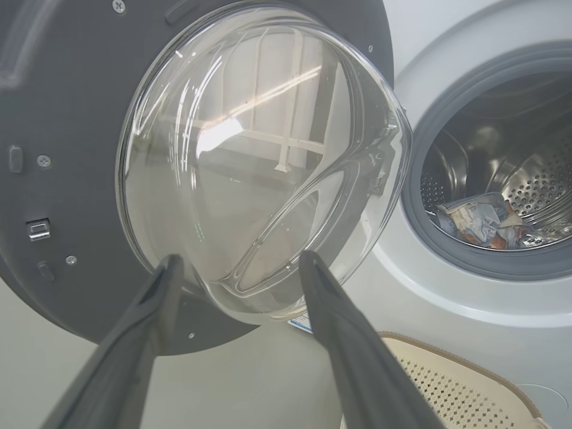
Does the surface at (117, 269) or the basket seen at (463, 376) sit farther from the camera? basket seen at (463, 376)
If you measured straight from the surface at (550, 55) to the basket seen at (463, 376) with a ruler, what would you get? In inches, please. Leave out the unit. 19.6
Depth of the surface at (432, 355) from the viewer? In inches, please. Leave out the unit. 21.5
